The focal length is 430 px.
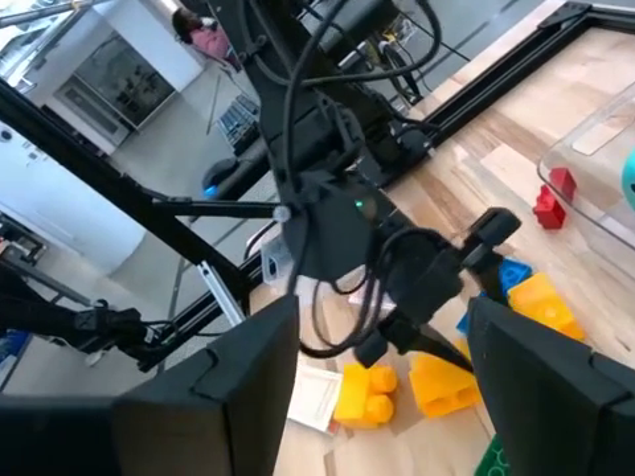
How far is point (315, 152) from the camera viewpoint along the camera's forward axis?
1.178 feet

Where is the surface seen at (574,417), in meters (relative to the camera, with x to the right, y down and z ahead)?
(0.039, 0.027, 0.062)

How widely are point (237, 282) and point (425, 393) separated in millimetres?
475

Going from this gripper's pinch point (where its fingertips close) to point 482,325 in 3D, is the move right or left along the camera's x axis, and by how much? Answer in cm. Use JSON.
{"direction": "right", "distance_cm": 1.9}

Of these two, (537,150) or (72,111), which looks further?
(72,111)

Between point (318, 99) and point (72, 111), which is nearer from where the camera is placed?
point (318, 99)

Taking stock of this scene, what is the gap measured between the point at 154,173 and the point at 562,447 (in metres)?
4.798

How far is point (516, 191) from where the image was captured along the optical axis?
0.534m

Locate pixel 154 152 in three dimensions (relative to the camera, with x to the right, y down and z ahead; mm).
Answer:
(-1790, -941, 4850)

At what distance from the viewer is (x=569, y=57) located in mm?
631

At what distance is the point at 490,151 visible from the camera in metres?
0.615

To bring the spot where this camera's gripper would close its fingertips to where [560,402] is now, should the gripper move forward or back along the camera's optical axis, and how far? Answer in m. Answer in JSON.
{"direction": "back", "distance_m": 0.043}

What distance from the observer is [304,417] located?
1.659 feet

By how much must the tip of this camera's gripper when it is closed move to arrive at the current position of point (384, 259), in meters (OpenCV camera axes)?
(0.034, -0.002, 0.217)

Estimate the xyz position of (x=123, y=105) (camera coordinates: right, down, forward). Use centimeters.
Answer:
(-228.6, -157.7, 523.0)

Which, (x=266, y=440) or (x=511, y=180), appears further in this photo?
(x=511, y=180)

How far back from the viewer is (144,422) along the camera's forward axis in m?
0.041

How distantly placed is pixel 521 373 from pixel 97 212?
446.1cm

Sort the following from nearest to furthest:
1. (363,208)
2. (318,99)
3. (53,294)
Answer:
(363,208) → (318,99) → (53,294)

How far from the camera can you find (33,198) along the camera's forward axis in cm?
376.2

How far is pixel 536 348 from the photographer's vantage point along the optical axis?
73 millimetres

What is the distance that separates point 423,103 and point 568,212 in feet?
1.456

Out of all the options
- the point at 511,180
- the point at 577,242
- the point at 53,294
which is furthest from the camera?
the point at 53,294

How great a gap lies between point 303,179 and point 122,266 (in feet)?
14.601

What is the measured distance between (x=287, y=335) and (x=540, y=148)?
569 millimetres

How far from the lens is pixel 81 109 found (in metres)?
5.129

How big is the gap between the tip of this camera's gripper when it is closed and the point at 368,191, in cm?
25.1
